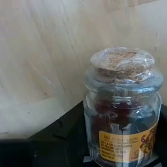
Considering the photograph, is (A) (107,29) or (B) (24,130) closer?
(A) (107,29)

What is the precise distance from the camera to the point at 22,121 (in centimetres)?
11.7

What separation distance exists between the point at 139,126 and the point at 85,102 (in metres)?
0.03

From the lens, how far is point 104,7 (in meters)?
0.07

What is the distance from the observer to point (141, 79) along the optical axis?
0.215 ft

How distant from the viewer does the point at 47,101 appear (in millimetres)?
106

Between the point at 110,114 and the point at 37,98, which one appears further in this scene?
the point at 37,98

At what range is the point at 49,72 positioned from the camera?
0.314 ft

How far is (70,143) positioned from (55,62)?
47mm

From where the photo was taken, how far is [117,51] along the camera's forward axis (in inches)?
3.04

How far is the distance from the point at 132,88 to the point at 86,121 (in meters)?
0.03

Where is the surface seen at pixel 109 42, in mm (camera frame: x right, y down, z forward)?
(15, -23, 82)

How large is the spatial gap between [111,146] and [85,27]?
0.06 metres

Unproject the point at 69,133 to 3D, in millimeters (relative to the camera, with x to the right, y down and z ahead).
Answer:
(-6, 21, 66)

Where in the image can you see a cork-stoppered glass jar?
(122, 111)

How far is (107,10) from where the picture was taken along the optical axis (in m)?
0.07

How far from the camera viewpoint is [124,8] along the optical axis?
7.3cm

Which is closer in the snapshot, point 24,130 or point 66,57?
point 66,57
